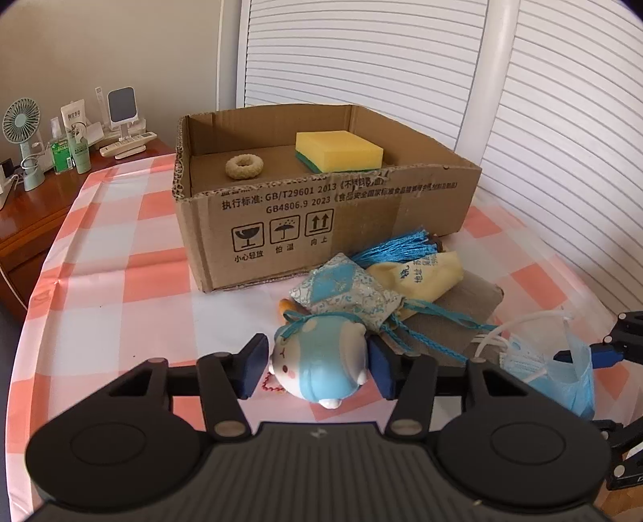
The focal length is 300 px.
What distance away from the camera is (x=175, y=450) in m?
0.049

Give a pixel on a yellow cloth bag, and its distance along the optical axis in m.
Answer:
(422, 276), 0.170 m

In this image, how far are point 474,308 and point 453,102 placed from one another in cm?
44.4

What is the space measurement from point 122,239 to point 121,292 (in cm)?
7.0

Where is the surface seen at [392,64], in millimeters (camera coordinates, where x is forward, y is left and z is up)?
(476, -146, 405)

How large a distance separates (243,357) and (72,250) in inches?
9.13

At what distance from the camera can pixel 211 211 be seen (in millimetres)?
158

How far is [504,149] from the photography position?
37.9cm

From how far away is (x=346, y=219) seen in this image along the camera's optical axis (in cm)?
20.5

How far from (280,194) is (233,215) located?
0.098ft

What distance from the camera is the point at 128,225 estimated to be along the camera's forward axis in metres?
0.249

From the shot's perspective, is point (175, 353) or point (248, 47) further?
point (248, 47)

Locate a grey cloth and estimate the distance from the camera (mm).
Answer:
(469, 294), 169 mm

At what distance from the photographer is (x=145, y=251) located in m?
0.226

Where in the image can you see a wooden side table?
(36,200)

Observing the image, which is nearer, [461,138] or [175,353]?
[175,353]

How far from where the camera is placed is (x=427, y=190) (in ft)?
0.719

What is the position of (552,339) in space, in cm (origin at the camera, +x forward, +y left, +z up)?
(19.2, -19.9, -5.9)

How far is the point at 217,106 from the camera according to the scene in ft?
2.799

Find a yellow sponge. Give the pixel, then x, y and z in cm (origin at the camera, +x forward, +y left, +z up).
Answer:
(338,150), at (28.8, -2.1, 12.1)

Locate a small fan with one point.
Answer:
(22, 128)

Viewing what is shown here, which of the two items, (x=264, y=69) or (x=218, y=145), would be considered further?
(x=264, y=69)

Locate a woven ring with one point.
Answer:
[244, 166]
